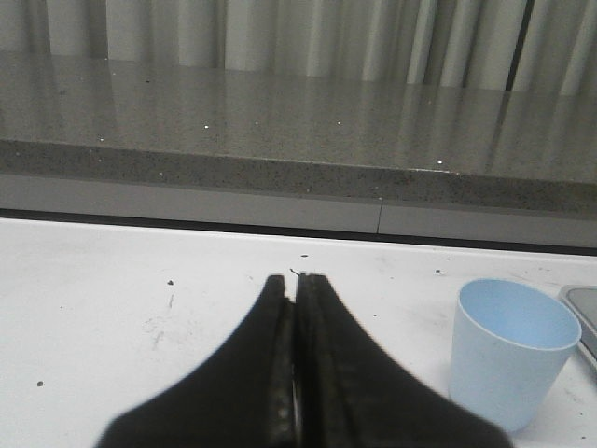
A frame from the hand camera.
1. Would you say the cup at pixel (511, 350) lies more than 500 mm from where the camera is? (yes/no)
No
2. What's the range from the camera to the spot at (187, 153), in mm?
Along the camera's viewing axis, the spot at (187, 153) is 511 mm out.
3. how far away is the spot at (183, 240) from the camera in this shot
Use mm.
From where the picture was taken, the spot at (183, 240) is about 524 mm away.
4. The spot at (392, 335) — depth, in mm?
The z-distance from the camera to the spot at (392, 335) is 398 mm.
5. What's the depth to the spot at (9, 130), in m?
The depth of the spot at (9, 130) is 0.538 m.
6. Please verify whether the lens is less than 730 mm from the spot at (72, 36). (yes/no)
No
